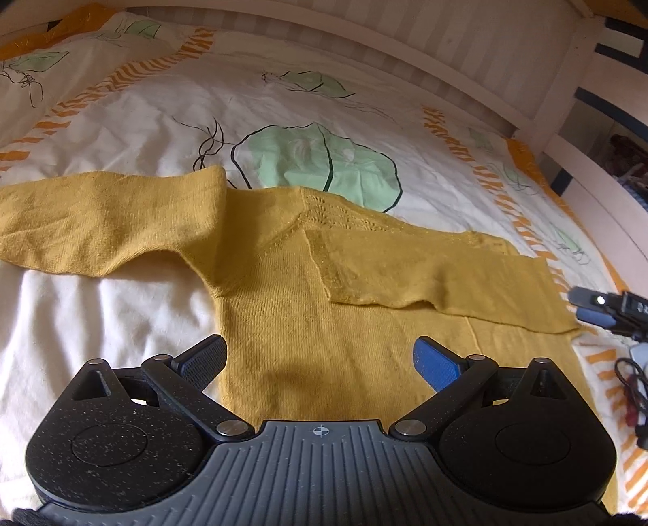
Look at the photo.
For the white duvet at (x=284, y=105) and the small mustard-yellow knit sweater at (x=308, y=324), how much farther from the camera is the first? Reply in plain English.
The distance from the camera to the white duvet at (x=284, y=105) exceeds that to the small mustard-yellow knit sweater at (x=308, y=324) by 32.3 cm.

